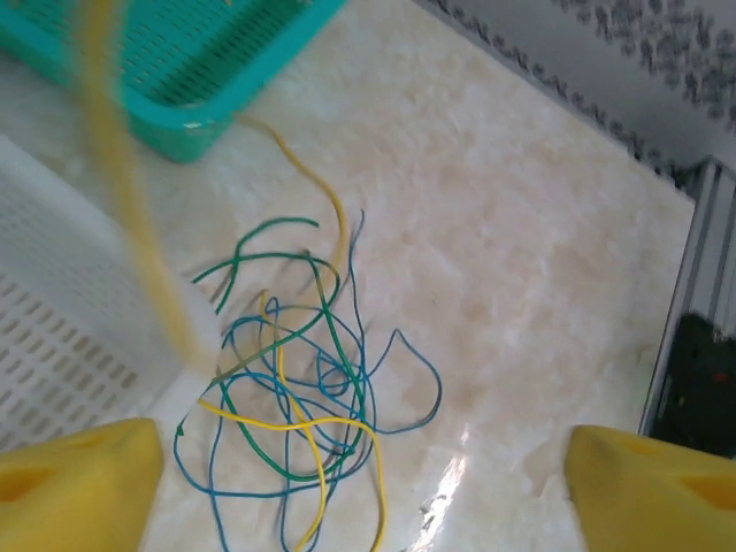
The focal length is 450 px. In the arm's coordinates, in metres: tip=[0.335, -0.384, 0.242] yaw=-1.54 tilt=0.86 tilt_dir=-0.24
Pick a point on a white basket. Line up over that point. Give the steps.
White basket: at (87, 361)
Where the gripper would land: (260, 448)
Error right in the image ≈ -0.111 m
Error up in the image ≈ 0.049 m
Image right, in the arm's axes = (cos(yaw), sin(yaw)) = (cos(-1.54), sin(-1.54)) = (0.031, -1.000)
Image up, in the arm's axes = (-sin(yaw), cos(yaw)) = (1.000, 0.031)
Move = error right * image right + error up * image up = -0.111 * (0.031, -1.000) + 0.049 * (1.000, 0.031) = (0.046, 0.113) m
New position = tip + move = (0.335, -0.384) + (0.046, 0.113) = (0.381, -0.271) m
Distance to move = sqrt(0.046^2 + 0.113^2) = 0.122 m
Lined up already (within 0.02 m)? 0.122 >= 0.02, so no
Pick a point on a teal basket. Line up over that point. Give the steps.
Teal basket: at (200, 58)
Where the gripper would land: (260, 448)
Error right in the image ≈ -0.076 m
Error up in the image ≈ 0.306 m
Image right, in the arm's axes = (cos(yaw), sin(yaw)) = (cos(-1.54), sin(-1.54)) = (0.031, -1.000)
Image up, in the arm's axes = (-sin(yaw), cos(yaw)) = (1.000, 0.031)
Move = error right * image right + error up * image up = -0.076 * (0.031, -1.000) + 0.306 * (1.000, 0.031) = (0.304, 0.085) m
New position = tip + move = (0.335, -0.384) + (0.304, 0.085) = (0.639, -0.299) m
Distance to move = sqrt(0.304^2 + 0.085^2) = 0.316 m
Lined up already (within 0.02 m)? 0.316 >= 0.02, so no
